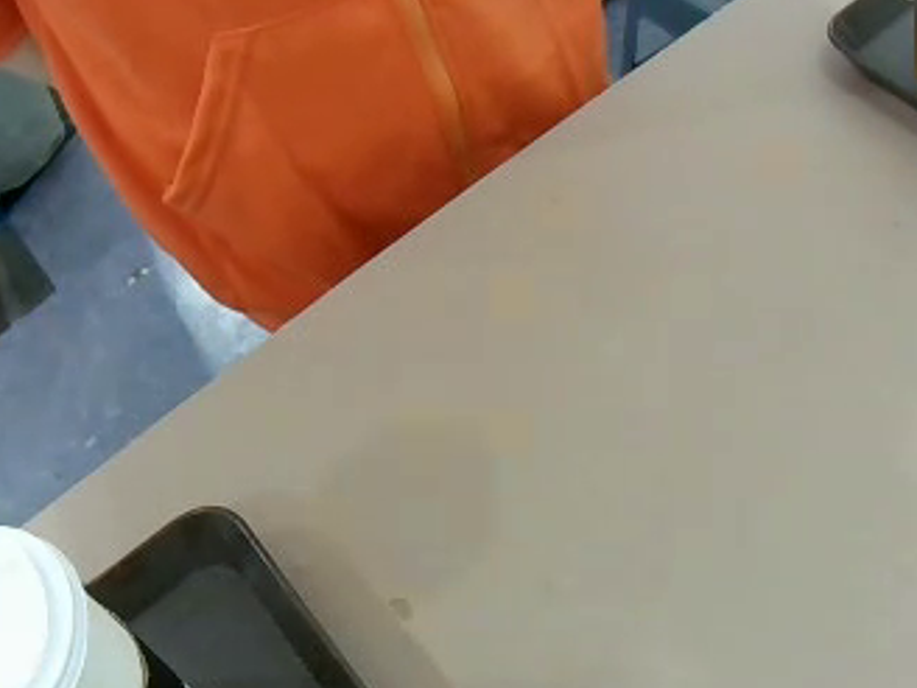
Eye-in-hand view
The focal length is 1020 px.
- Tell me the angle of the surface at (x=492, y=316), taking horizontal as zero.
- 0 degrees
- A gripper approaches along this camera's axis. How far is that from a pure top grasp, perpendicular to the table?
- 35 degrees
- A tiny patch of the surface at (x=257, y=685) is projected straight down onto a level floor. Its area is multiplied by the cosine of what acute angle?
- 0 degrees
